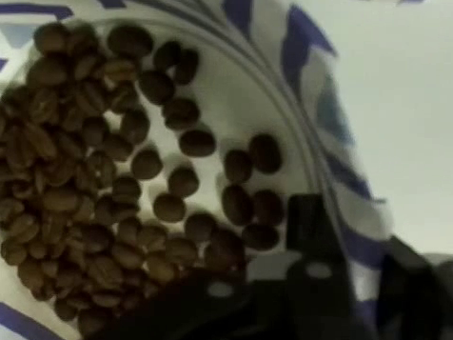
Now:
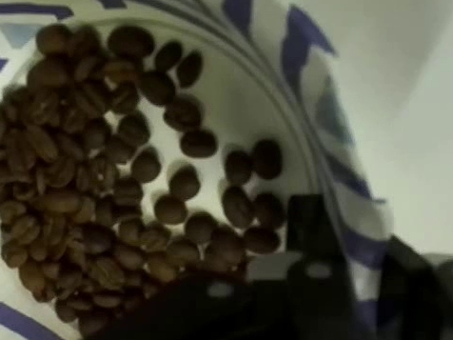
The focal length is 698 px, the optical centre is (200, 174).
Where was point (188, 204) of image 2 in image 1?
moved
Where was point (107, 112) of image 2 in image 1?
moved
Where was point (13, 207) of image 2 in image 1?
moved
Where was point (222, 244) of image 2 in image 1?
moved
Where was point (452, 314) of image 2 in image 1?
on the gripper
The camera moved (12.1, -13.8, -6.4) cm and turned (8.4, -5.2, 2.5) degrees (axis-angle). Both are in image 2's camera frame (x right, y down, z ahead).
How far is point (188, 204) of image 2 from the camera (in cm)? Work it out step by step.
Same point in image 1: it moved, so can't triangulate
Depth ~ 20.5 cm
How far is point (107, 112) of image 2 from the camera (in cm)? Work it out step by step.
Same point in image 1: it moved, so can't triangulate
Depth ~ 20.3 cm
